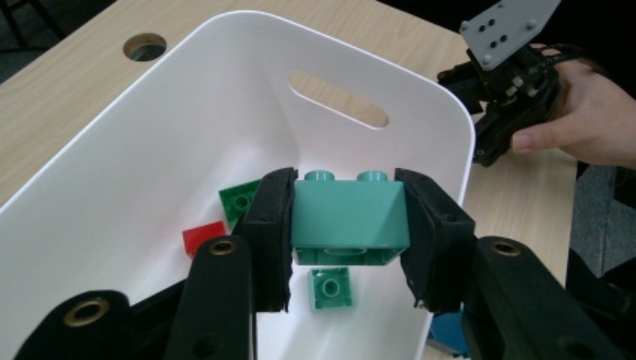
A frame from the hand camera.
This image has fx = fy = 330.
If you stretched a string from the surface at (15, 147) straight to the surface at (266, 189), how long would it be? Roughly is fine. Don't use digits.
Answer: three hundred fifty-four millimetres
How far away does the surface at (521, 186) sit from the point where this was shot? Roughly is fine. Don't use digits.
Answer: three hundred fifty-two millimetres
how far between the surface at (440, 332) and the surface at (377, 278)
Roughly is fine. Don't use digits.
Answer: sixty millimetres
What's the distance from my viewpoint to the surface at (440, 332)? Roughly is fine. Don't use digits.
Answer: two hundred forty-six millimetres
Is the distance from the camera to the surface at (15, 147) smaller than the distance from the camera to the surface at (377, 278)?
Answer: no
How far are the surface at (606, 110) and the surface at (521, 186) from each other? Roughly is fine. Don't use digits.
Answer: one hundred thirteen millimetres
